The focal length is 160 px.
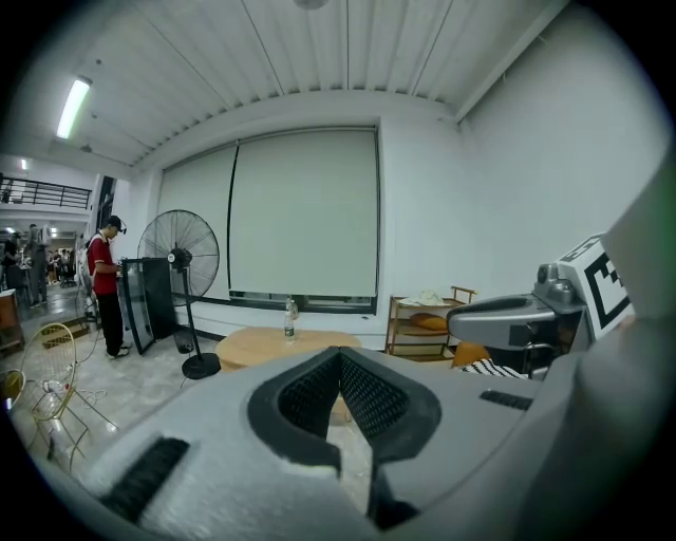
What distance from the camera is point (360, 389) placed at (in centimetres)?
7.7

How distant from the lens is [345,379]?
0.092 meters

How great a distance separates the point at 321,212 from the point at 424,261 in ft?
3.816

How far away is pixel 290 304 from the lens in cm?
161.9

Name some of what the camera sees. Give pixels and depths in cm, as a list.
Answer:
- table [264, 343]: 101.6 cm

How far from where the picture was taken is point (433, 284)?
57.31 inches

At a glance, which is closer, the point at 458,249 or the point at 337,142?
the point at 458,249

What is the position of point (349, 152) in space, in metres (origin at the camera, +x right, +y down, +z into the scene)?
(0.117, -1.342, 1.577)

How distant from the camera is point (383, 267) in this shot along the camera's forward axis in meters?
1.499

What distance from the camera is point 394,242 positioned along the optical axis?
56.67 inches

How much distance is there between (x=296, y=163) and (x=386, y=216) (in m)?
1.199

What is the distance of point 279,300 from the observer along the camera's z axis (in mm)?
1994

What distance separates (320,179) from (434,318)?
181.4 cm

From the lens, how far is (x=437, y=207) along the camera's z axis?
138.8 centimetres

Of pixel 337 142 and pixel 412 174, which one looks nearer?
pixel 412 174

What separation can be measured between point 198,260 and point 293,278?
0.950 meters

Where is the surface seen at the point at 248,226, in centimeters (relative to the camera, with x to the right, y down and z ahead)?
(-105.9, -51.6, 170.2)

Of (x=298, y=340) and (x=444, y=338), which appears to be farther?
(x=444, y=338)
